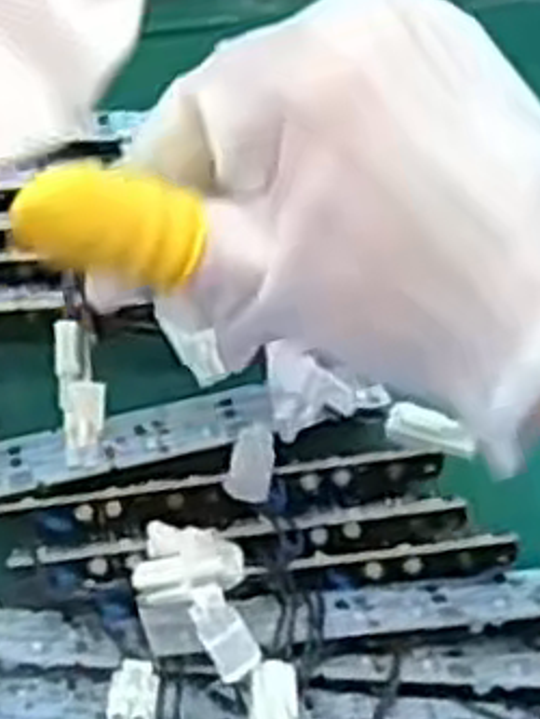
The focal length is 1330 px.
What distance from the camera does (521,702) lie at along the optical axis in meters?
0.379

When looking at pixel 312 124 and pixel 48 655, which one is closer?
pixel 312 124

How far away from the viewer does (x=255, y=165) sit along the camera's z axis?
26.3 centimetres

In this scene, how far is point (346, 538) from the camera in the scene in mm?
385

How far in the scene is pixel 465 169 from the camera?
253 millimetres

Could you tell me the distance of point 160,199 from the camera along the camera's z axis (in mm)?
249

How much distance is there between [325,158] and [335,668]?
0.169m

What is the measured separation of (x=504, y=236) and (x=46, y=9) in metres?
0.103

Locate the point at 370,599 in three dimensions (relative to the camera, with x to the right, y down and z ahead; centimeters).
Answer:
(2.7, 6.5, 37.7)

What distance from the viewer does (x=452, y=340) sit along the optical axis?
0.848ft

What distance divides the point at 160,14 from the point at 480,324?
0.816 feet

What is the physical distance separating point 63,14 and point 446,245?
93 mm

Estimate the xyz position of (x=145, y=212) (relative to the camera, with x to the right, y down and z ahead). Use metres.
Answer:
(-0.023, -0.028, 0.248)

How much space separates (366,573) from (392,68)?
175 mm

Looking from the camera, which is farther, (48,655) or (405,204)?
(48,655)

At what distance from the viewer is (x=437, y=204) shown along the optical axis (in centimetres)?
25.1

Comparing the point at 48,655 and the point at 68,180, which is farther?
the point at 48,655

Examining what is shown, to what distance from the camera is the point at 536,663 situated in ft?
1.232

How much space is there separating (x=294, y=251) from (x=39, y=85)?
0.211 ft

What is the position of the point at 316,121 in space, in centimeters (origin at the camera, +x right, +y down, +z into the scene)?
(0.9, -4.5, 25.0)

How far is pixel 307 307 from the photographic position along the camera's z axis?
259 millimetres
